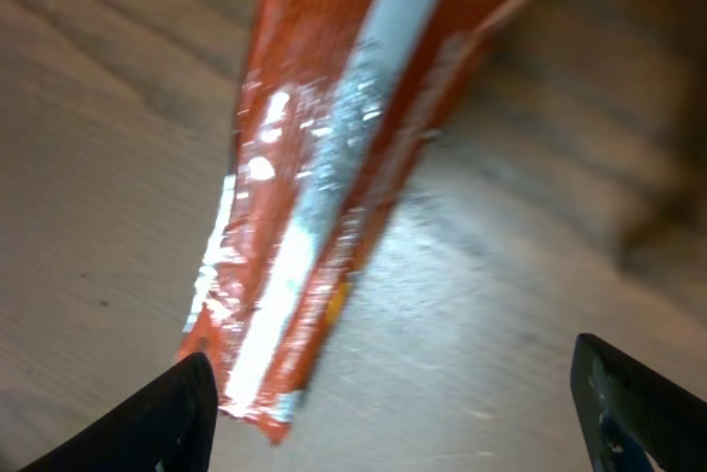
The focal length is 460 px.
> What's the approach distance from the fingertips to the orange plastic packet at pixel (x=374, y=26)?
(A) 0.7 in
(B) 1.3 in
B
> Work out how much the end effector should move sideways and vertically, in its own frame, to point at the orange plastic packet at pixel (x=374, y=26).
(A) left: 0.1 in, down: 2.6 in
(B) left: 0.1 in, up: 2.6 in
B
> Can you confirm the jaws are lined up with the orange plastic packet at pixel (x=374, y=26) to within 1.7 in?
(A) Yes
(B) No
B
